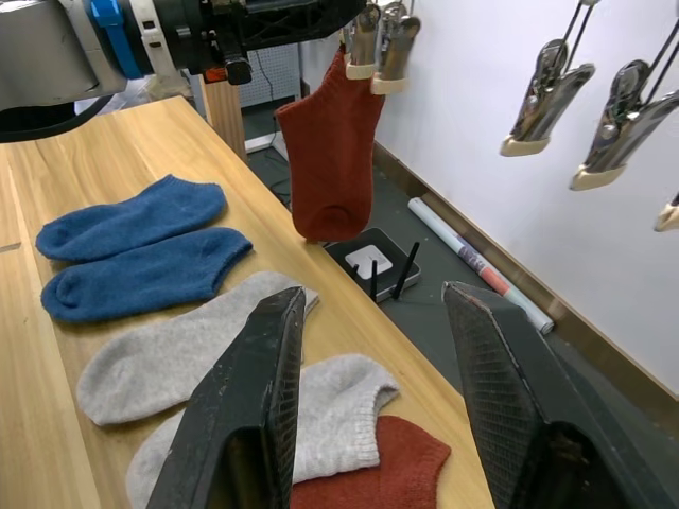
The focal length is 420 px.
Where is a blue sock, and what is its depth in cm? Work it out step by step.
Pixel: (173, 207)
Edge pixels: (44, 254), (219, 187)
Size in pixels = sqrt((219 - 44)^2 + (254 - 187)^2) = 187 px
Actual size: about 20.0 cm
Depth = focal length * actual size / size in pixels = 420 * 20.0 / 187 = 44.9 cm
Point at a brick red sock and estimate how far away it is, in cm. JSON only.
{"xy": [329, 127], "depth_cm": 35.5}
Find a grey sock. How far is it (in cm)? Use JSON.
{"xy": [146, 370], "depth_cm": 35.7}
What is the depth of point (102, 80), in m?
0.23
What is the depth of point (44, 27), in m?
0.20
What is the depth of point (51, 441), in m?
0.32
